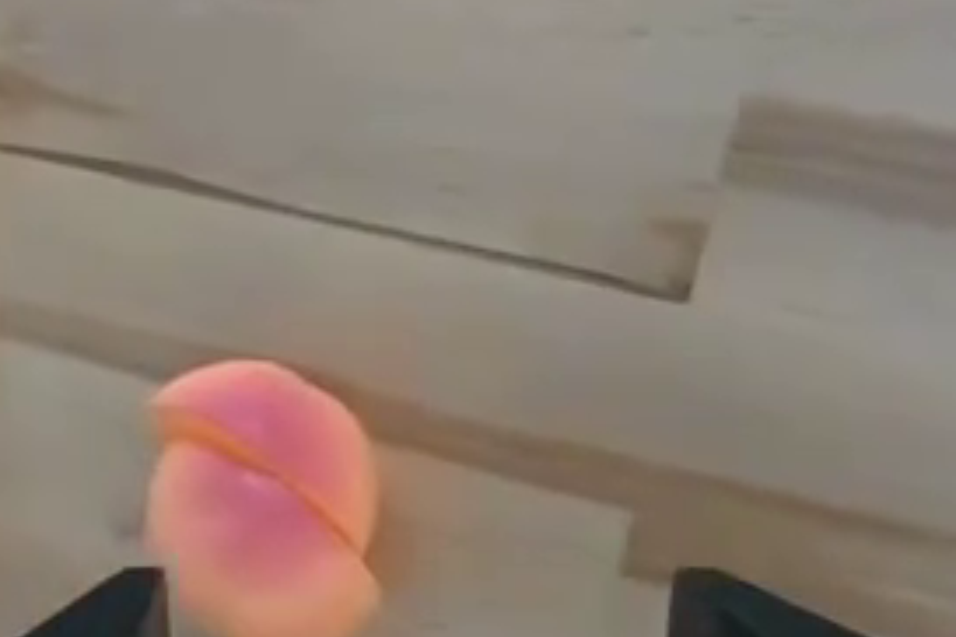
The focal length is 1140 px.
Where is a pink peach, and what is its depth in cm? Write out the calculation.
Position in the image: (264, 509)
Edges: (148, 511), (379, 511)
Apparent span = 379 - 148 = 231 px
Real span ≈ 4.6 cm
Depth = focal length * real span / apparent span = 1140 * 4.6 / 231 = 22.7 cm
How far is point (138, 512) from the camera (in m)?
0.267
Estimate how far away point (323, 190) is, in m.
0.253
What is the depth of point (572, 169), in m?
0.237
